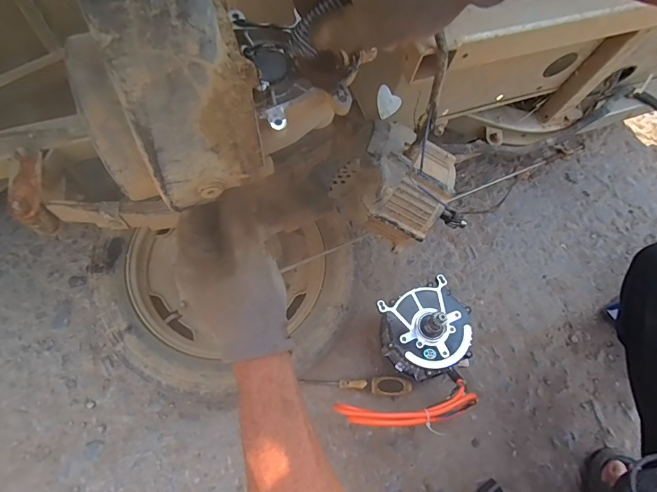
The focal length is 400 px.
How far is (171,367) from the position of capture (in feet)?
1.968

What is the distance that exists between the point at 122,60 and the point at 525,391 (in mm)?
740

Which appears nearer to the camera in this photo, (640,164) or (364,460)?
(364,460)

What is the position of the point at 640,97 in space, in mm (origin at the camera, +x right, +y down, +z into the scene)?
(593, -284, 768)

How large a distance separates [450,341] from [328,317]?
194 millimetres

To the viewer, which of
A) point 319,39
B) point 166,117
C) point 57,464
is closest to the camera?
point 166,117

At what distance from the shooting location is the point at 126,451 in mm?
638

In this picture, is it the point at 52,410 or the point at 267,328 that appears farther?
the point at 52,410

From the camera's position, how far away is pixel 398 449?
2.122ft

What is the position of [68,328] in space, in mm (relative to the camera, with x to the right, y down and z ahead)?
(-464, 148, 715)

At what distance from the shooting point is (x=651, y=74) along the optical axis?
0.762 m

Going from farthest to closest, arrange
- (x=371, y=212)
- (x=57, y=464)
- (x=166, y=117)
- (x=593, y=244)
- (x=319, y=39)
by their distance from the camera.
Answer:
(x=593, y=244) → (x=57, y=464) → (x=371, y=212) → (x=319, y=39) → (x=166, y=117)

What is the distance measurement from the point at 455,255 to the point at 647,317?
34.8 centimetres

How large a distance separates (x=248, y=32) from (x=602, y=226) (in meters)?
0.807

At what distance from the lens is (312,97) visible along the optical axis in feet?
1.012

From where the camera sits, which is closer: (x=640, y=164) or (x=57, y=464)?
(x=57, y=464)

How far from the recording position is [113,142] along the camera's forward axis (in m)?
0.256

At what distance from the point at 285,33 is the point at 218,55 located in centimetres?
11.5

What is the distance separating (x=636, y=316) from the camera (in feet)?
1.570

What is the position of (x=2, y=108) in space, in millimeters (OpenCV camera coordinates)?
(-569, -239, 699)

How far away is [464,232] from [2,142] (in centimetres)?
78.0

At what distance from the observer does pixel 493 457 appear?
64.6 centimetres

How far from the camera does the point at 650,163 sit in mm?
887
